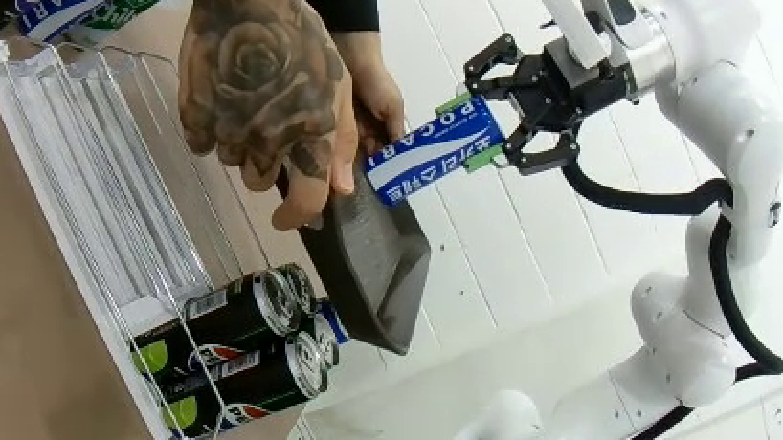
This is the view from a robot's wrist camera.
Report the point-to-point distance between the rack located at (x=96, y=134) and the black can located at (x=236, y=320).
The direct distance between the rack located at (x=96, y=134) and the black can located at (x=236, y=320) works out to 10.3 in.
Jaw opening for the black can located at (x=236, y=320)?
The breadth of the black can located at (x=236, y=320) is about 2.1 in.
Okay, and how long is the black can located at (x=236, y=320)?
The longest measurement of the black can located at (x=236, y=320) is around 5.7 in.
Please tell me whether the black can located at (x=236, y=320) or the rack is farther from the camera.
Comparing the rack and the black can located at (x=236, y=320), the more distant object is the rack.
